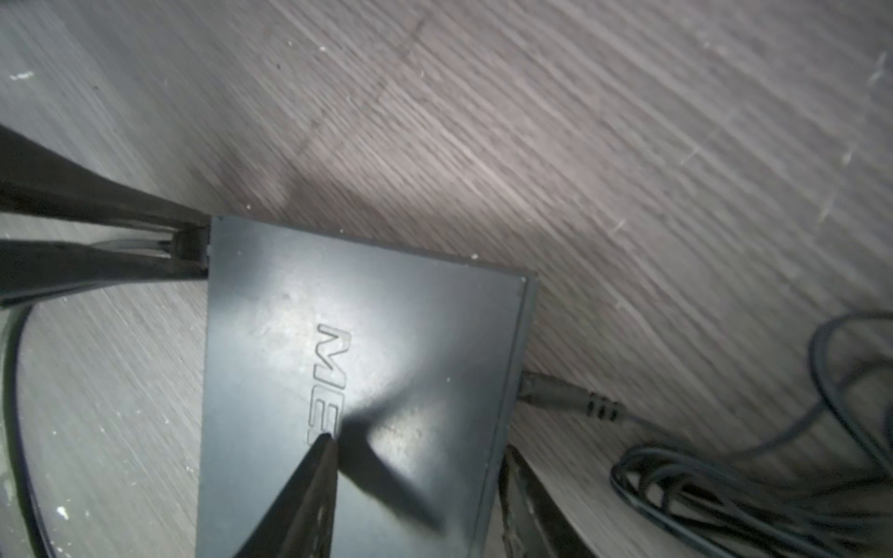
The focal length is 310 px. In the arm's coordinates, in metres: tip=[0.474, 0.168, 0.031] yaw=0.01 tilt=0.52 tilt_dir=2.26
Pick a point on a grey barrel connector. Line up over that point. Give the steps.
Grey barrel connector: pixel (556, 391)
Where the gripper would land: (424, 460)
Offset right in the image ≈ 0.037 m
Offset up in the image ≈ 0.021 m
Image right, in the arm's axes = (cos(yaw), sin(yaw)) = (cos(0.01), sin(0.01)) = (1.000, 0.010)
Image up, in the arm's axes = (-sin(yaw), cos(yaw)) = (-0.010, 1.000)
Move = offset right * image right + offset up * image up = 0.037 * (1.000, 0.010) + 0.021 * (-0.010, 1.000) = (0.037, 0.021) m
Target = tip + move = (0.474, 0.168) + (0.037, 0.021) = (0.511, 0.189) m
Length of the move = sqrt(0.037^2 + 0.021^2) = 0.043 m
Lined up before the move (within 0.02 m)? 0.043 >= 0.02, so no
